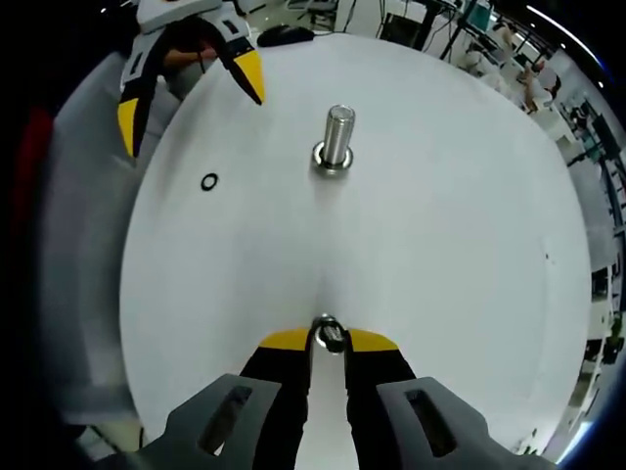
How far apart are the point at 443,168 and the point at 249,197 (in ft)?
0.679

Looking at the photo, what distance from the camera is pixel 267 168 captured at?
17.9cm

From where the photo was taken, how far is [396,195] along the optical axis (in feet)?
0.594

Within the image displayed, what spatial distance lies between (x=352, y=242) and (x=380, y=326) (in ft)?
0.238

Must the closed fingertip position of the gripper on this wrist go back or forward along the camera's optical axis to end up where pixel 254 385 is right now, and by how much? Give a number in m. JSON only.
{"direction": "back", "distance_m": 0.070}

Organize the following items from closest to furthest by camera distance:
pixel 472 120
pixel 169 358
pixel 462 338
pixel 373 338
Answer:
pixel 373 338 → pixel 169 358 → pixel 462 338 → pixel 472 120

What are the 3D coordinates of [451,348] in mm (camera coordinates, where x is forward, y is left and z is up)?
(148, -125, -102)

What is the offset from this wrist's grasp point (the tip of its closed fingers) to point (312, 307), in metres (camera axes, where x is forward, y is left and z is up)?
(0.027, 0.009, 0.010)

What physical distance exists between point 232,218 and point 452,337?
0.228 m

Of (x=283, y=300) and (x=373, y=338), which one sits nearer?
(x=373, y=338)

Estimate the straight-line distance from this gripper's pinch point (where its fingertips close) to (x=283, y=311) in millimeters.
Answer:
41

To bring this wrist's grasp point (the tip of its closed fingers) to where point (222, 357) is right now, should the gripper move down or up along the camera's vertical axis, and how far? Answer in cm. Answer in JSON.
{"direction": "down", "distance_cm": 3.5}

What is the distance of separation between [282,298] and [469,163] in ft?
0.886

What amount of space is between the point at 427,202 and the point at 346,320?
134mm

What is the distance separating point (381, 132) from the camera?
200 millimetres

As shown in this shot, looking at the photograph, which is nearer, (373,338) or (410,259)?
(373,338)

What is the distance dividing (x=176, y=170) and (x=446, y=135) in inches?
12.92

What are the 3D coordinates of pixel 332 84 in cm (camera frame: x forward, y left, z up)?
(21.9, -1.6, 20.5)

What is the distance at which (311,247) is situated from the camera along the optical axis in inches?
6.46

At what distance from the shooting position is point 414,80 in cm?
24.2

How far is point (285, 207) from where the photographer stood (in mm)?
171

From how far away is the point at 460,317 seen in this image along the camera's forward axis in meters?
0.156

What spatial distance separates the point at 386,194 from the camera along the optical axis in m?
0.181

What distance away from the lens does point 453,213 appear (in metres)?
0.182

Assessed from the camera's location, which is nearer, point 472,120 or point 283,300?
point 283,300

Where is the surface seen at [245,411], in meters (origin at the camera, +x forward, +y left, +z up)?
(0.043, 0.022, -0.051)

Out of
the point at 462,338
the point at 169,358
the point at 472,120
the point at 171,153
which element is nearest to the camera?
the point at 169,358
